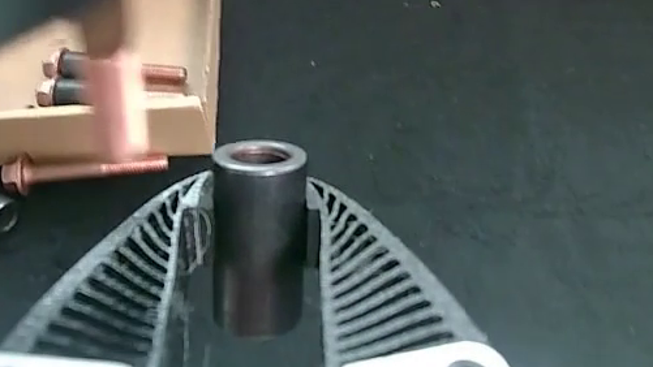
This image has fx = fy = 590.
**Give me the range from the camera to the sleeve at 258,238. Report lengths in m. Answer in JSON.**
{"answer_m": 0.122}

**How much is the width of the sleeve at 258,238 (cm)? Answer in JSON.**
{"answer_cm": 2.0}

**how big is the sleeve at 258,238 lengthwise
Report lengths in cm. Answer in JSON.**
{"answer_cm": 4.2}

